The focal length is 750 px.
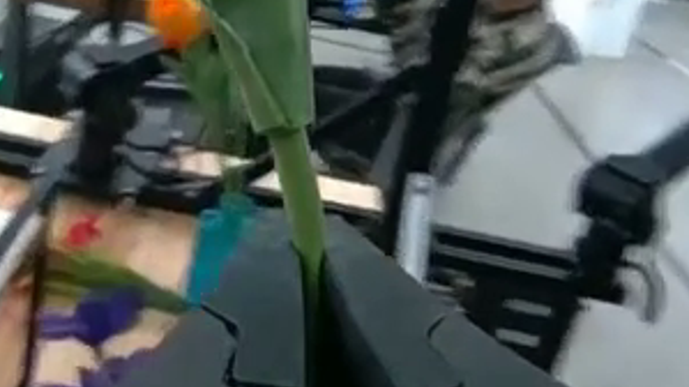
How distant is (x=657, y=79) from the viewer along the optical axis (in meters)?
5.325

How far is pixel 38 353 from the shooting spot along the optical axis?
599mm

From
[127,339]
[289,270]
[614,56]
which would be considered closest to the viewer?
[289,270]

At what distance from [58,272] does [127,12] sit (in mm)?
1237

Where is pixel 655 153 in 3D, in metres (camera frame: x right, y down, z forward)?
(0.357, -0.050, 0.921)

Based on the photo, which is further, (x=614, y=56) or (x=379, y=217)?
(x=614, y=56)

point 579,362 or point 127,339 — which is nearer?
point 127,339

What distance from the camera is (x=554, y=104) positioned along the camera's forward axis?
4472 mm

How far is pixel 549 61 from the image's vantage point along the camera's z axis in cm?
214.3

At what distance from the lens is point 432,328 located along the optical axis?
7.4 centimetres

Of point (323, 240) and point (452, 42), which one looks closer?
point (323, 240)

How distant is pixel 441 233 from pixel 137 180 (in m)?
0.370

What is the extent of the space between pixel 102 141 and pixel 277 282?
80.3 centimetres

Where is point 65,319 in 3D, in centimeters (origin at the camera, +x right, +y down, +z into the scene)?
(-24.5, 11.1, 63.9)

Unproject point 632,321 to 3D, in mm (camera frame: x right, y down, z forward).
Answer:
(923, 408, 2619)

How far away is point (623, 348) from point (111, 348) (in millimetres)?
2127

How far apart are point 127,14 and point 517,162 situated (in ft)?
7.684

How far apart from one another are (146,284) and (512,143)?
11.047ft

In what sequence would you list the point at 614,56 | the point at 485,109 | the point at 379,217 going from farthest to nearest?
the point at 614,56
the point at 485,109
the point at 379,217

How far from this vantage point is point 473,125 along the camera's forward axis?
226.4 cm

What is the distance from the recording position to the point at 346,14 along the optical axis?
1952 millimetres

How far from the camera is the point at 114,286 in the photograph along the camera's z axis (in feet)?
2.270

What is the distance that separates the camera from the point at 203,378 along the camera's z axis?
0.062 meters
